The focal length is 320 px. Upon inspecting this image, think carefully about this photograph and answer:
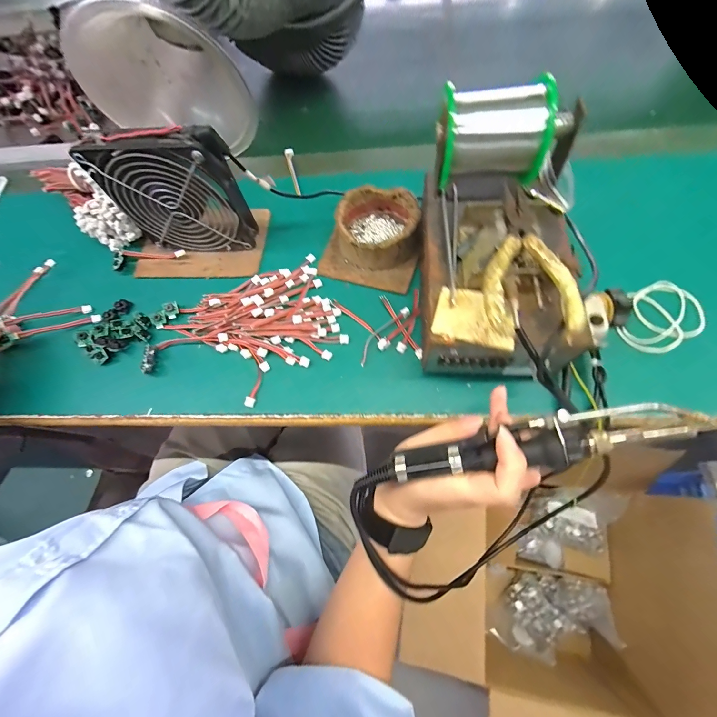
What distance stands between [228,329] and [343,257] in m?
0.14

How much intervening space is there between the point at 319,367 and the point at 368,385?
0.166ft

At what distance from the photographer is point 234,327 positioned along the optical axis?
31.8 cm

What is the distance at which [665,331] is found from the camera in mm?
291

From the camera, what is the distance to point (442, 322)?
236mm

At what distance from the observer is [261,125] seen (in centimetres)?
50.0

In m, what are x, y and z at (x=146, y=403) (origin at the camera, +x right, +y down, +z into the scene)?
(-0.205, 0.043, 0.312)

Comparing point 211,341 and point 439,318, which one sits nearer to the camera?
point 439,318

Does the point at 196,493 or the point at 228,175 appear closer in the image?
the point at 228,175

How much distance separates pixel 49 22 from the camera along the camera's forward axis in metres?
0.58

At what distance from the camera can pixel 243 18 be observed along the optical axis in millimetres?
323

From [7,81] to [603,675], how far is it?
5.218 ft

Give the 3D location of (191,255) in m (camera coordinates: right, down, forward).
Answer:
(-0.191, -0.117, 0.368)

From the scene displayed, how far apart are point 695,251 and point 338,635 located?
0.76m

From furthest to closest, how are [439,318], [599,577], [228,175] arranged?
1. [599,577]
2. [228,175]
3. [439,318]

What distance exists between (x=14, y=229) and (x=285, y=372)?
1.513 feet

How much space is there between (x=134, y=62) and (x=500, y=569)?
1070mm

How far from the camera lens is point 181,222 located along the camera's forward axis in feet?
1.09

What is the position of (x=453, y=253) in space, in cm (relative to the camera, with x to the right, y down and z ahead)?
(7.4, -8.2, 25.2)

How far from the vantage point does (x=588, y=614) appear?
733 millimetres

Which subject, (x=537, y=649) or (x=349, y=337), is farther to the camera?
(x=537, y=649)

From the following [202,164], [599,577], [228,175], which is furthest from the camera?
[599,577]

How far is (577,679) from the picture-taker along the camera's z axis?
0.70m
